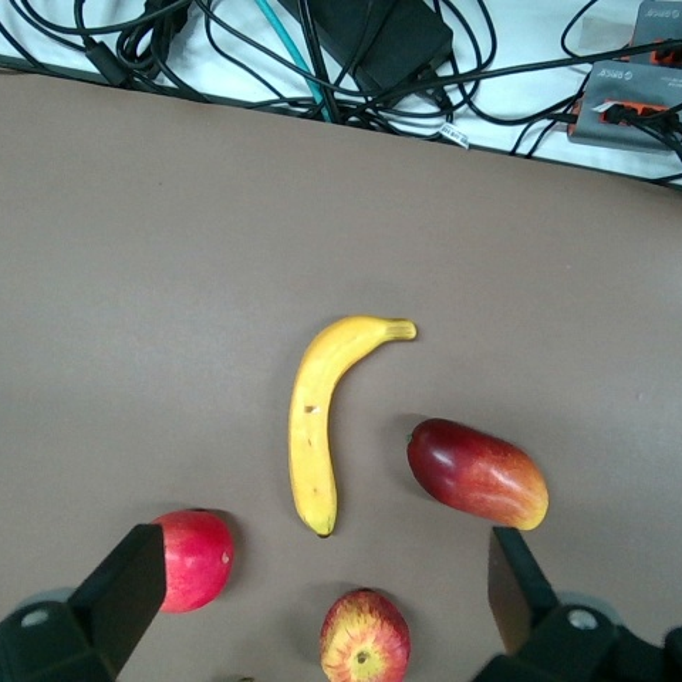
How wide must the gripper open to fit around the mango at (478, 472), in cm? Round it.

About 6 cm across.

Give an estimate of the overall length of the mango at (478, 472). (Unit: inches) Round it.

About 5 in, I think.

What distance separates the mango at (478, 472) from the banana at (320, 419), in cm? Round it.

Roughly 13 cm in a straight line.

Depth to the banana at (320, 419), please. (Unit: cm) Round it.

45 cm, roughly.

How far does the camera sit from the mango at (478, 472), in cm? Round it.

Close to 42 cm.

